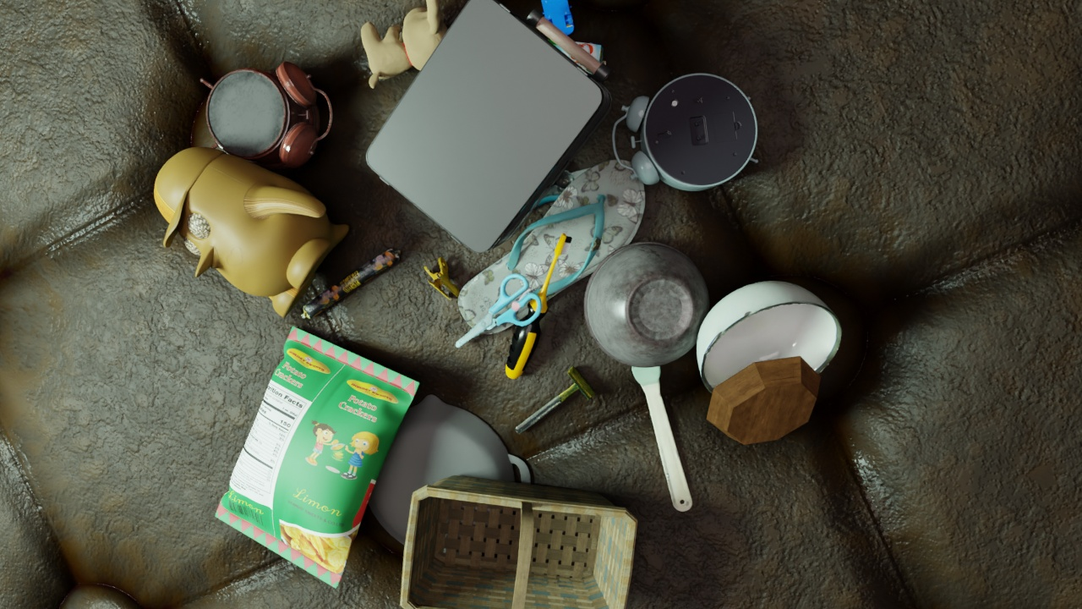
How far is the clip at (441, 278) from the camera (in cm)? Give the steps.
Edges: (437, 258), (457, 297)
Physical size across the view ≈ 5.2 cm
Size in the image = √((457 - 437)² + (297 - 258)²) = 44 px
Focal length ≈ 780 px
Depth = focal length · physical size / size in the image = 780 · 5.2 / 44 = 92.2 cm
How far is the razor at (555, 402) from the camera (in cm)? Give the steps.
Edges: (514, 429), (594, 390)
Physical size across the view ≈ 10.6 cm
Size in the image = √((594 - 514)² + (429 - 390)²) = 89 px
Depth = focal length · physical size / size in the image = 780 · 10.6 / 89 = 92.9 cm
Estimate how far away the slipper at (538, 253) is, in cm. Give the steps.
Edges: (461, 318), (637, 180)
Physical size across the view ≈ 25.6 cm
Size in the image = √((637 - 461)² + (318 - 180)²) = 224 px
Depth = focal length · physical size / size in the image = 780 · 25.6 / 224 = 89.1 cm
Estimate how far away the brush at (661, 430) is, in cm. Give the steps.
Edges: (645, 367), (681, 511)
Physical size across the view ≈ 17.6 cm
Size in the image = √((681 - 645)² + (511 - 367)²) = 148 px
Depth = focal length · physical size / size in the image = 780 · 17.6 / 148 = 92.8 cm
